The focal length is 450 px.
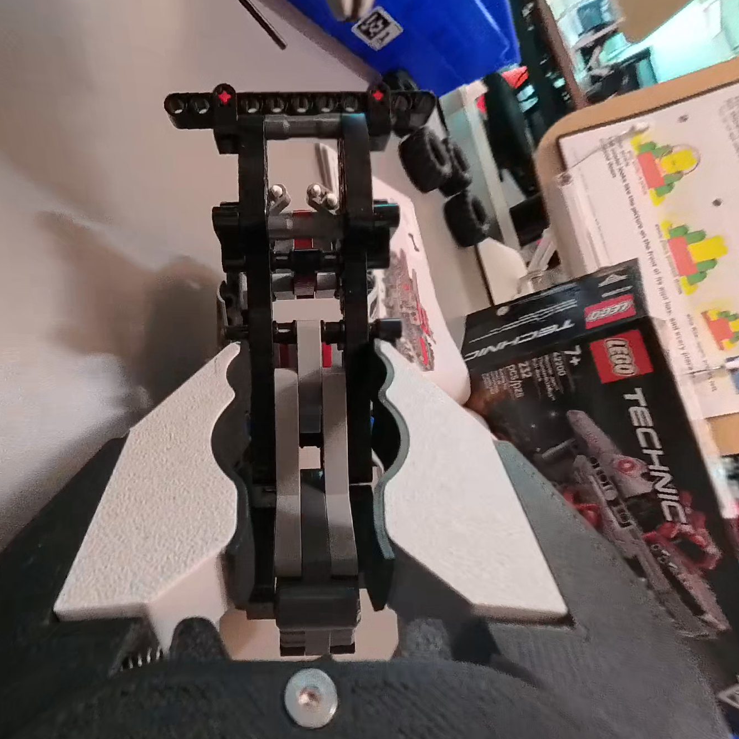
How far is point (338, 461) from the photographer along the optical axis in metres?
0.141

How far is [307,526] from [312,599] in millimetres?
20

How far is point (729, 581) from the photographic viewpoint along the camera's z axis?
0.300m

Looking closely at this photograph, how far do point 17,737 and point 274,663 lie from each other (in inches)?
1.07

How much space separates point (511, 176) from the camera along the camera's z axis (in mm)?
2424

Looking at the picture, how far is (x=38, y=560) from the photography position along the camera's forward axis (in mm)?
60

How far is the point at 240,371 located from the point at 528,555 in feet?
0.259

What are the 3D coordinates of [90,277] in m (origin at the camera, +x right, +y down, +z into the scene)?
(-0.111, -0.036, 0.163)

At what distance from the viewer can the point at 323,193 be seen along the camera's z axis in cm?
14.8

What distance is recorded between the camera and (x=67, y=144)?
17.1cm

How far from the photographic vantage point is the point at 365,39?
16.26 inches

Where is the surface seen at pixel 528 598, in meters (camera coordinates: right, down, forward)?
(0.022, 0.033, 0.066)

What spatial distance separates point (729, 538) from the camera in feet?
0.984

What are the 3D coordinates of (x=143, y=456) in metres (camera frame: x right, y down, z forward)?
(-0.045, 0.017, 0.082)

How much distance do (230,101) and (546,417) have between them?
0.299 metres

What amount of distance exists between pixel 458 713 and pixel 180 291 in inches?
7.47

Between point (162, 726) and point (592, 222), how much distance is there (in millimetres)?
496

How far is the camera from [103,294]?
165mm
